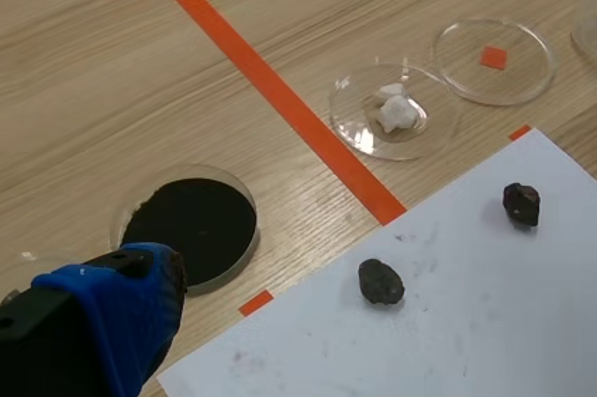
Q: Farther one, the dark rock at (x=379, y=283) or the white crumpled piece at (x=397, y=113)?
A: The white crumpled piece.
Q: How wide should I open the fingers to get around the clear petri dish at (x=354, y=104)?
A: 9.1 cm.
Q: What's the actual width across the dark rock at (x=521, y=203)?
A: 2.1 cm.
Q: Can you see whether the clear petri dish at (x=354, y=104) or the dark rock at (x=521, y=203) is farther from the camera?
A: The clear petri dish.
